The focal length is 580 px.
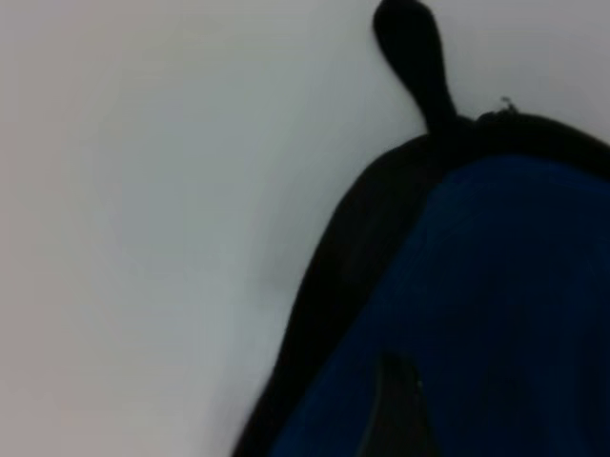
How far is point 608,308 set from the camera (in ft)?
0.520

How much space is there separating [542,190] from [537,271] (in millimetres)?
23

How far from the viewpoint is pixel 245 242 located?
0.549 feet

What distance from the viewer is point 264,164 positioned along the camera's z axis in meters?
0.170

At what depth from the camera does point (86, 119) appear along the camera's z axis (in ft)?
0.550

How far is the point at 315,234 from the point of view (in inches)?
6.65

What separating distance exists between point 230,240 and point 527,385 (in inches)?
3.58

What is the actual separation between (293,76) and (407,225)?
0.185 ft

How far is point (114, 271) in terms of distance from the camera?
16.4cm

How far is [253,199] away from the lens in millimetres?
169

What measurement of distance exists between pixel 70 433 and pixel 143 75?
103 mm

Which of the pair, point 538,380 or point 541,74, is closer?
point 538,380

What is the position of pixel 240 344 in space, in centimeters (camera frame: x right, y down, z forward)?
(-1.7, 3.1, 16.4)

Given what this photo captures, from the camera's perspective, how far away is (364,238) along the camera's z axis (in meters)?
0.162

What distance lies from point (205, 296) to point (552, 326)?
0.316 feet

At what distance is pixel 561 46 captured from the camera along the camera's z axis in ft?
0.591

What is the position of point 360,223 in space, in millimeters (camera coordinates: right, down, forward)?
(17, -3, 164)

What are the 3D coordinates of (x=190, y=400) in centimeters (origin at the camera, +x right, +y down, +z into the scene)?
(-3.0, 4.6, 16.2)

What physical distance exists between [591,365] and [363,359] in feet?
0.203
